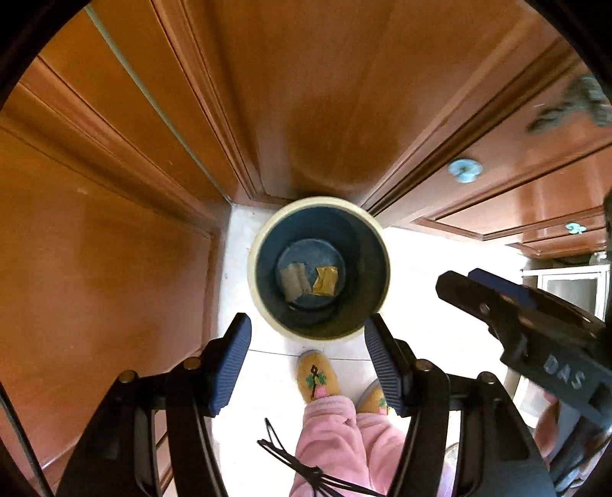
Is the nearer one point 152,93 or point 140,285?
point 152,93

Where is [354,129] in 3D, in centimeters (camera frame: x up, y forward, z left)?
(14.2, 22.6, -5.5)

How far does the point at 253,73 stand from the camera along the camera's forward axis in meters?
0.154

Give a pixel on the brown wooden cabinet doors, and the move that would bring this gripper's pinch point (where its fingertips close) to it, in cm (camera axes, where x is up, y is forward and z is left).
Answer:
[306,96], offset (18.8, 5.2, -0.2)

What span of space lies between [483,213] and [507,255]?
1.381ft

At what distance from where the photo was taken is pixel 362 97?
17.1cm

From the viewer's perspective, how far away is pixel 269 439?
0.546m

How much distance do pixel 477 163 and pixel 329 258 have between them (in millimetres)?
379

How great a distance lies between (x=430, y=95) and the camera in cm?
14.3

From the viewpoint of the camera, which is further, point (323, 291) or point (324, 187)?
point (323, 291)

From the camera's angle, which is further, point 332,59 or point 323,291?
point 323,291

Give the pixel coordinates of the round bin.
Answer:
(319, 203)

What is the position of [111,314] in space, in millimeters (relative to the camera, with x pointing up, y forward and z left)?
(-51, 161, 180)

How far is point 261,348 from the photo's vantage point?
57.5 cm

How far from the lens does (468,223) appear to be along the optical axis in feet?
1.541

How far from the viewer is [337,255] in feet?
1.768

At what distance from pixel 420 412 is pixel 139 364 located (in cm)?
28.1

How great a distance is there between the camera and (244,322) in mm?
110

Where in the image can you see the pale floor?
(440, 268)

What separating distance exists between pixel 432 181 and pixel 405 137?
0.085 metres

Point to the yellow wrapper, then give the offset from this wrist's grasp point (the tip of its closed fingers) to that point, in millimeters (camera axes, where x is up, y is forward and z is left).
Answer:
(325,281), offset (-14, 393, -48)
